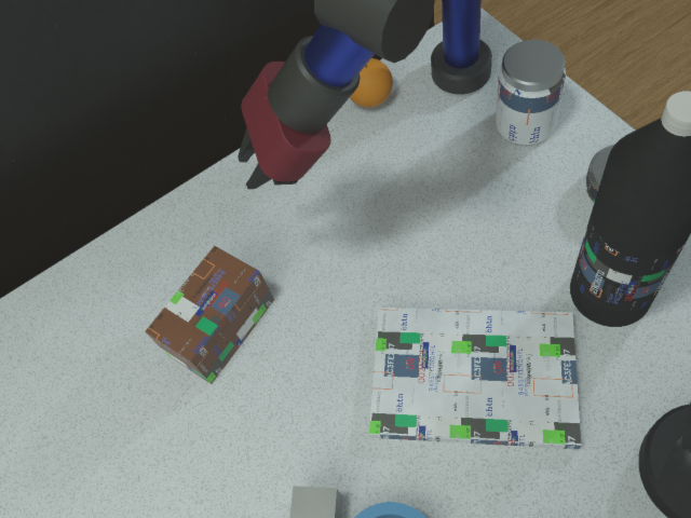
[request] quick check: the book located at (476, 378) or the bottle located at (637, 220) closer to cam?
[reply] bottle
[request] Distance of the book located at (476, 378) relative to pixel (683, 257)? (in millimeters)
[reply] 279
[request] Is it more than 400 mm from the camera to the box located at (212, 314)? True or false?
[reply] True.
[request] How far is pixel (570, 63) from where the picture was taken? (in millimeters)
[reply] 2059
[request] Judge whether the jar located at (529, 92) lies more than 2000 mm away from the camera. True or false?
[reply] False.
